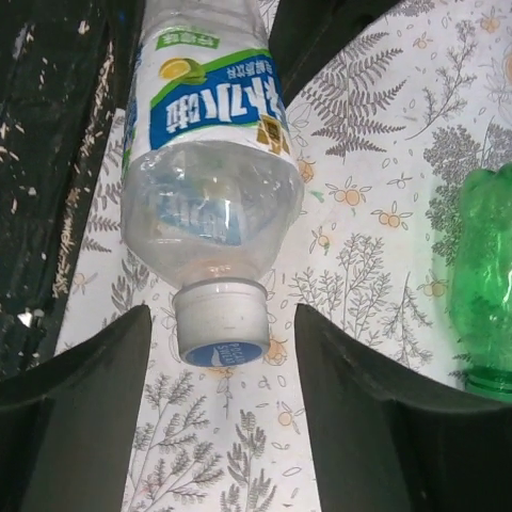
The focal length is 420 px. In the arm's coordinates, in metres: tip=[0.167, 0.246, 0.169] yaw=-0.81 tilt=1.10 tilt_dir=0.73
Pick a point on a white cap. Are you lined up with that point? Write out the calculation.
White cap: pixel (222, 320)
Where the gripper would land if lowered straight down: (222, 314)
Error right in the picture ≈ -0.001 m
Error up in the picture ≈ -0.003 m
Picture right, in the arm's axes = (cos(yaw), sin(yaw)) = (cos(-0.81), sin(-0.81)) = (0.689, -0.724)
Picture up, in the arm's axes = (-sin(yaw), cos(yaw)) = (0.724, 0.689)
Move = error right × picture right + error up × picture up = -0.001 × (0.689, -0.724) + (-0.003) × (0.724, 0.689) = (-0.003, -0.001) m
Goal = tip + move = (0.167, 0.246) + (-0.003, -0.001) = (0.164, 0.245) m
Distance to move = √((-0.003)² + (-0.001)²) = 0.003 m
Lined up (within 0.02 m)? 0.003 < 0.02, so yes
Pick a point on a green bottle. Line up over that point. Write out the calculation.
Green bottle: pixel (505, 283)
Where the gripper would land if lowered straight down: (222, 314)
Error right in the picture ≈ 0.186 m
Error up in the picture ≈ 0.031 m
Picture right, in the arm's axes = (cos(yaw), sin(yaw)) = (cos(-0.81), sin(-0.81)) = (0.689, -0.724)
Picture up, in the arm's axes = (-sin(yaw), cos(yaw)) = (0.724, 0.689)
Move = error right × picture right + error up × picture up = 0.186 × (0.689, -0.724) + 0.031 × (0.724, 0.689) = (0.151, -0.113) m
Goal = tip + move = (0.167, 0.246) + (0.151, -0.113) = (0.318, 0.133) m
Distance to move = √(0.151² + (-0.113)²) = 0.189 m
Lined up before moving (within 0.02 m)? 0.189 ≥ 0.02, so no
